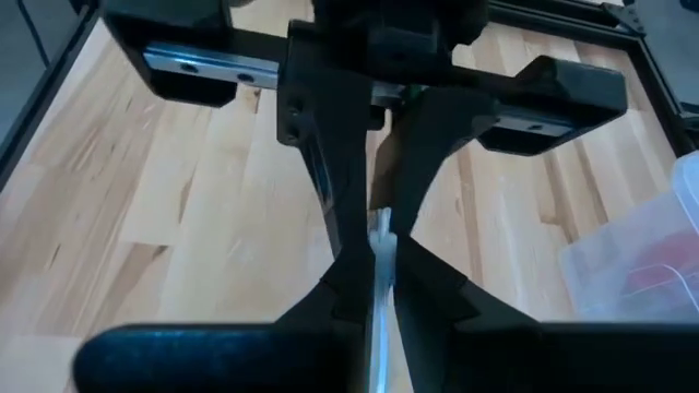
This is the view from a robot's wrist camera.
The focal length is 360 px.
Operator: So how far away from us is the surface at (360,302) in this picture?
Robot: Maybe 6.5 cm.
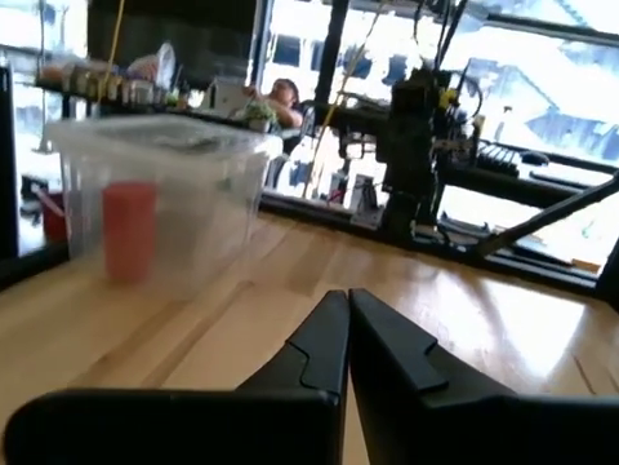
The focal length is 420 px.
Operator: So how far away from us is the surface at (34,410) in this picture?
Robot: Maybe 3.5 cm.
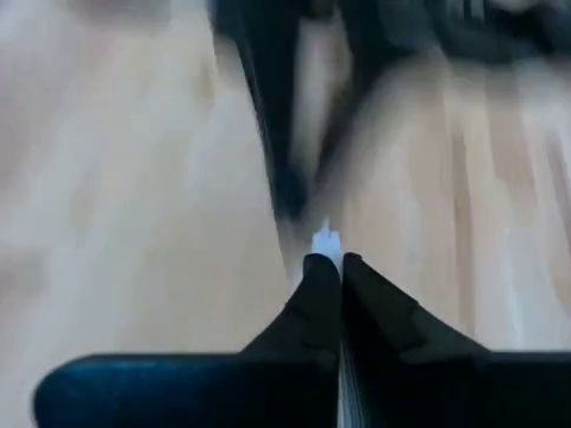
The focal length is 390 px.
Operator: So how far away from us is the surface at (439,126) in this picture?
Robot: Maybe 35.5 cm.
